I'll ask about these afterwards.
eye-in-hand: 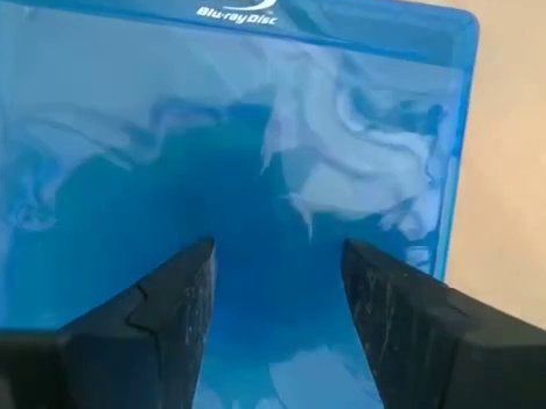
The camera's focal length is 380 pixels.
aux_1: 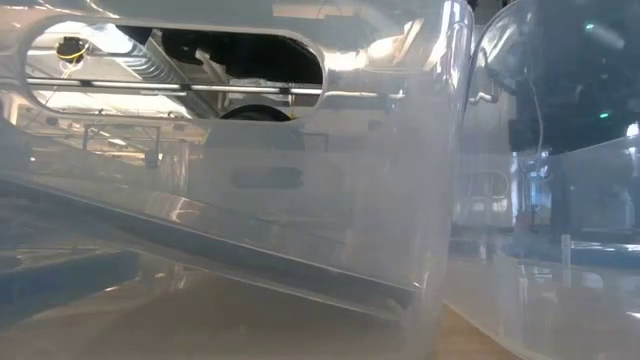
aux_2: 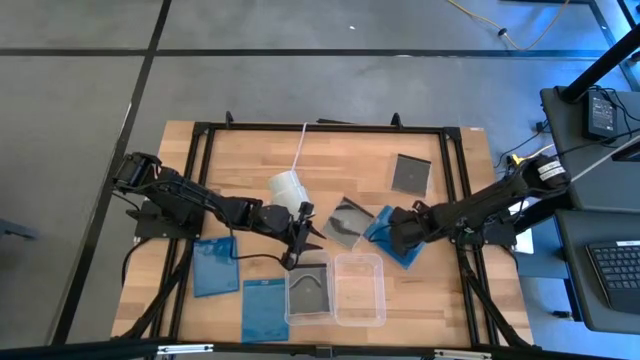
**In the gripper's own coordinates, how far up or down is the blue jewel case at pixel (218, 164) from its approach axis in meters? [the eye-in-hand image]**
up 0.028

